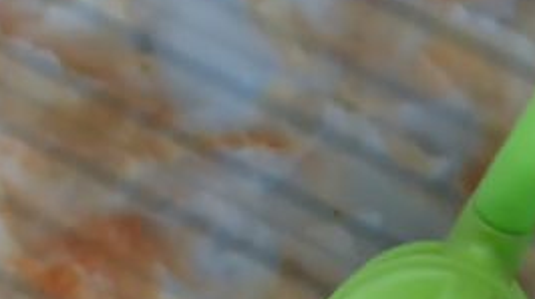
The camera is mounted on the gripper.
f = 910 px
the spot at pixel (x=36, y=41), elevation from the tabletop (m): 0.000
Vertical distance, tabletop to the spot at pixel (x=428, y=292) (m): 0.142
